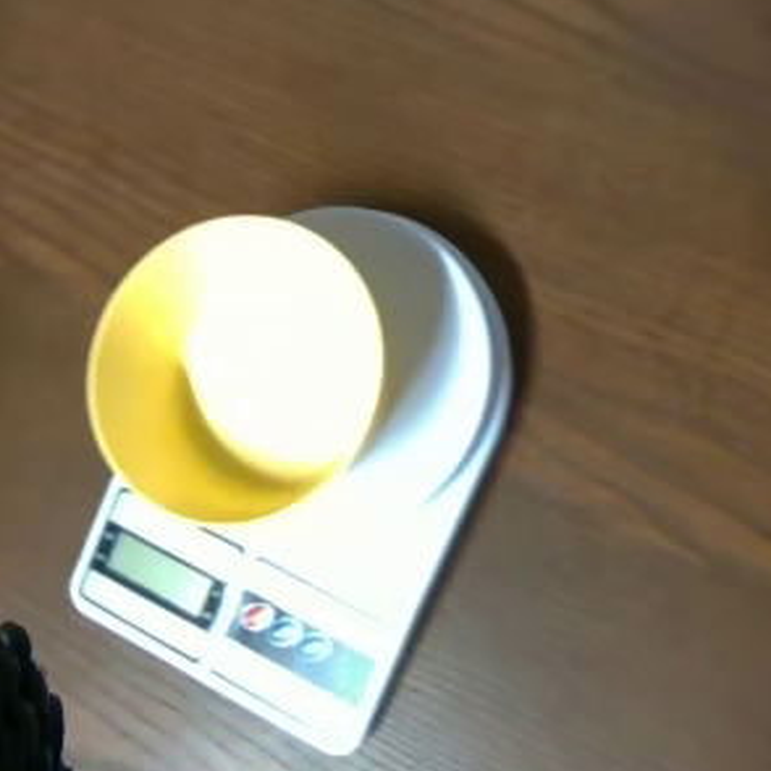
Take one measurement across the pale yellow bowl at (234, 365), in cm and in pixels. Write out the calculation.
Real span: about 11.7 cm
Edge pixels: (234, 218), (234, 520)
Span in pixels = 520 - 218 = 302 px
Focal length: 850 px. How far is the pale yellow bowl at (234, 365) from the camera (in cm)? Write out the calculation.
Depth = focal length * real span / span in pixels = 850 * 11.7 / 302 = 32.9 cm
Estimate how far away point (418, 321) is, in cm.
35.4
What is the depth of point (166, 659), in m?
0.38
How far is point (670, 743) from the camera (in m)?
0.35
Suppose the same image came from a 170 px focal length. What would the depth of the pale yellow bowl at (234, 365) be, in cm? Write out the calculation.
Depth = focal length * real span / span in pixels = 170 * 11.7 / 302 = 6.6 cm
